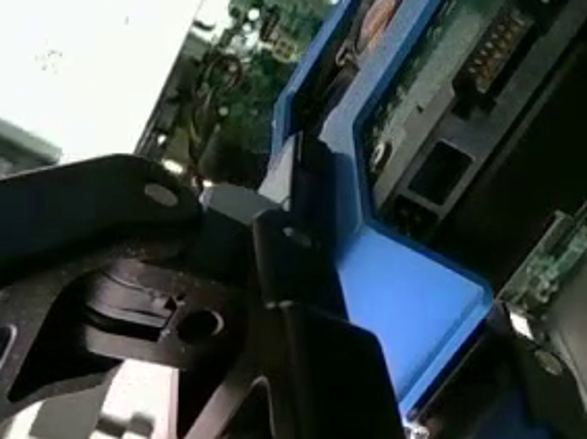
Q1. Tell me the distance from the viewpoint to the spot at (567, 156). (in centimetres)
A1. 12.6 cm

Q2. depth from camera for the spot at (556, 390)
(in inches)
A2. 4.7 in

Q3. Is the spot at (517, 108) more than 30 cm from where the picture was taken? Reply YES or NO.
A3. NO

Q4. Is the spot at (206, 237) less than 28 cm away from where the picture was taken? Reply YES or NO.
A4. YES

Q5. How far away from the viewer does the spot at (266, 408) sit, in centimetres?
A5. 9.1 cm

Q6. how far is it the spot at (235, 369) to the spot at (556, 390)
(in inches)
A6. 1.9 in

